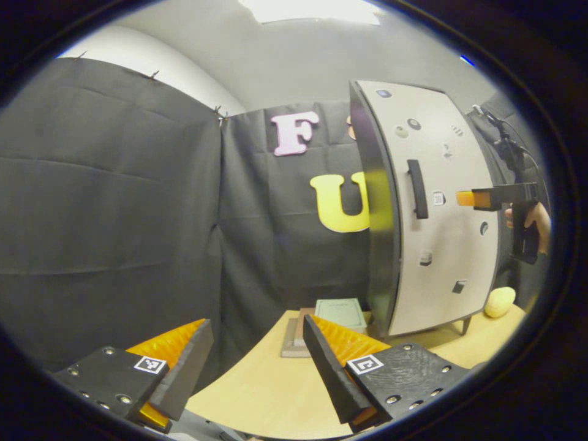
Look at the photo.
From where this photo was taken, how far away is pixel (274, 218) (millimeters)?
Somewhere near 1084 mm.
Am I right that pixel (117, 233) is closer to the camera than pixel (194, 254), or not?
Yes
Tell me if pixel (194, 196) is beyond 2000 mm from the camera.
No
